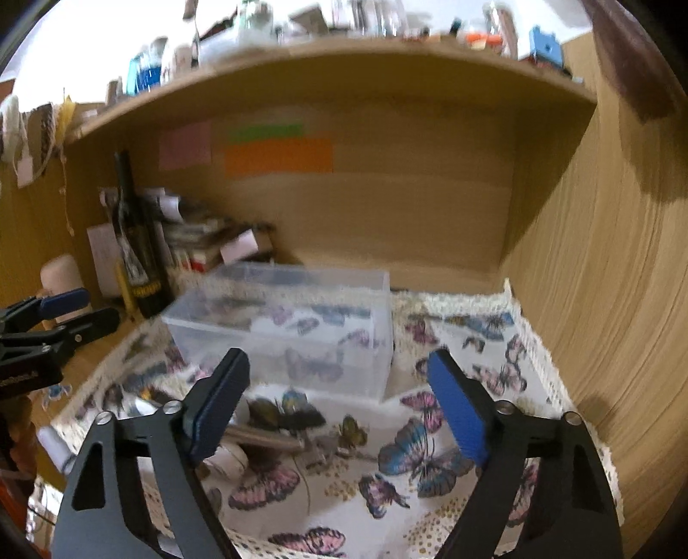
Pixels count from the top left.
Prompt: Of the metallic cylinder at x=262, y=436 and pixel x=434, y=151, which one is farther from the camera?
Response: Pixel x=434, y=151

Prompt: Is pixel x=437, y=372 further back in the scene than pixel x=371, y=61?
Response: No

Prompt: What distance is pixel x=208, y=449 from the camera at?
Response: 0.062 m

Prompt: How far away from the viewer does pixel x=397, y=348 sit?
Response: 0.330 m

